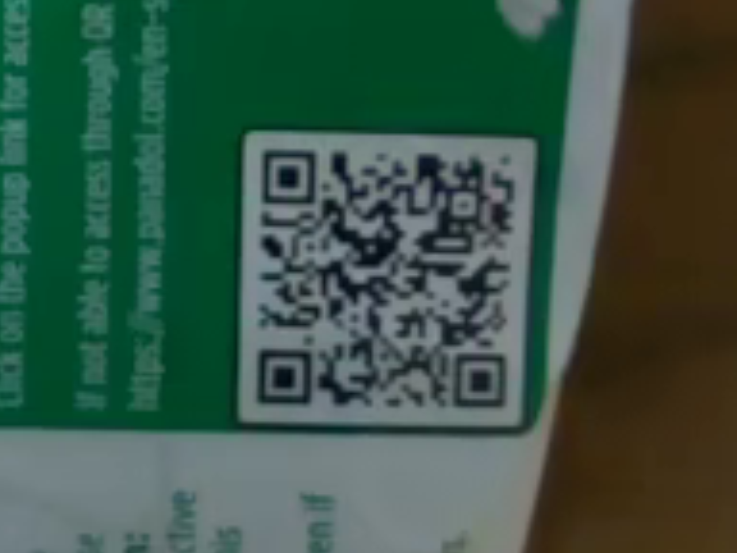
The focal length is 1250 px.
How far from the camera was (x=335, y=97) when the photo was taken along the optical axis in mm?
56

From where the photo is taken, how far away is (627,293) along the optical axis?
0.092 m

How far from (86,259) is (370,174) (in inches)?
0.52

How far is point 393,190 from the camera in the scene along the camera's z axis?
0.057 meters

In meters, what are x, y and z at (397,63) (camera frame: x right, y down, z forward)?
(0.001, -0.009, 0.057)

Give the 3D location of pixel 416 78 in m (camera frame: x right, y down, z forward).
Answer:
(0.002, -0.008, 0.057)

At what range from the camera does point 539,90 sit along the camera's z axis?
5.8 cm

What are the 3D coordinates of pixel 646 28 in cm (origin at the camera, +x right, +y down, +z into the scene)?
(1.7, -1.6, 8.8)

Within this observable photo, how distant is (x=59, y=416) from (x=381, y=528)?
0.016 meters

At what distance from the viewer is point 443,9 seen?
5.7 centimetres

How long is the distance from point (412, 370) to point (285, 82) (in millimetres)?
14

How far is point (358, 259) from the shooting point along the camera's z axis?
0.057m

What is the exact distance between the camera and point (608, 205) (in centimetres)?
9.0

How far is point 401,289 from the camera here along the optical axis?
0.058 meters

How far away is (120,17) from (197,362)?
16 millimetres

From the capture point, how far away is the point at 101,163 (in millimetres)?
55
